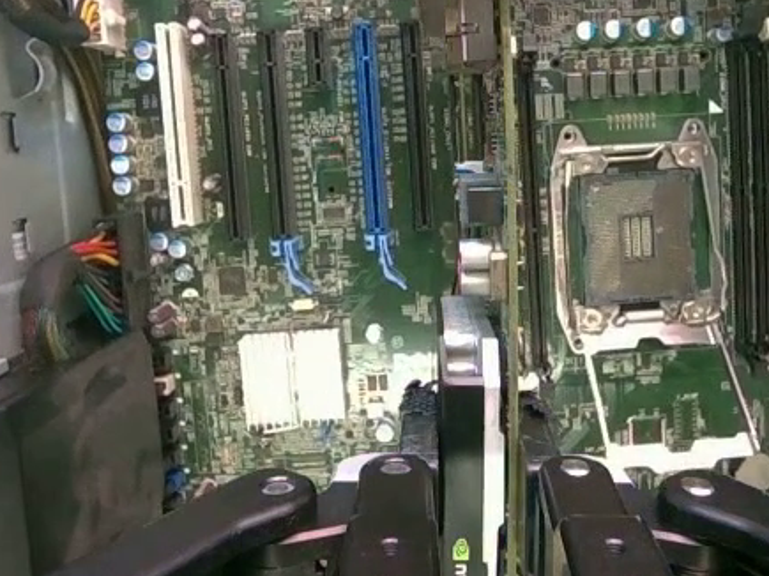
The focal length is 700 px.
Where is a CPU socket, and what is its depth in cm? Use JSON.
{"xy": [630, 202], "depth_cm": 31.1}
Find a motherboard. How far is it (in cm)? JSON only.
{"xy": [304, 149], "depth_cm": 30.7}
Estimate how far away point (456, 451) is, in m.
0.130
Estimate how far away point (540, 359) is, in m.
0.315
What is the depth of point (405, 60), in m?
0.302
